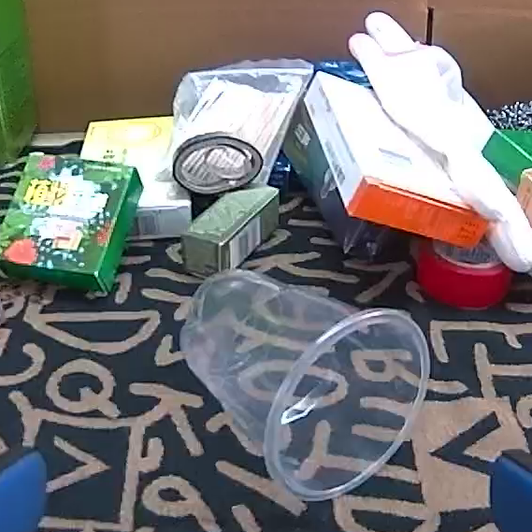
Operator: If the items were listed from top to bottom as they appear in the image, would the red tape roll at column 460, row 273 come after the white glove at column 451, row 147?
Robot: yes
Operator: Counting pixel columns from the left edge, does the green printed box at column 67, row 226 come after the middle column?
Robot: no
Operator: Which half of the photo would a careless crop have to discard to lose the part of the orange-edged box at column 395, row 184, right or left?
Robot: right
